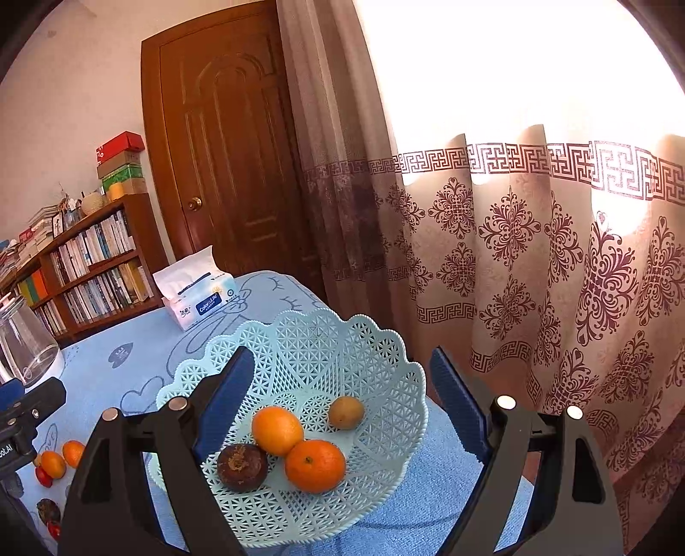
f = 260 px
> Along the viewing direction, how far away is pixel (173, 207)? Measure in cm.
Approximately 113.5 centimeters.
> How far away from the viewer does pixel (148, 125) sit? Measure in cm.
Approximately 93.3 centimeters.
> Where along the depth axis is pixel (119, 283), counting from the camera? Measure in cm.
Approximately 101.1 centimeters.
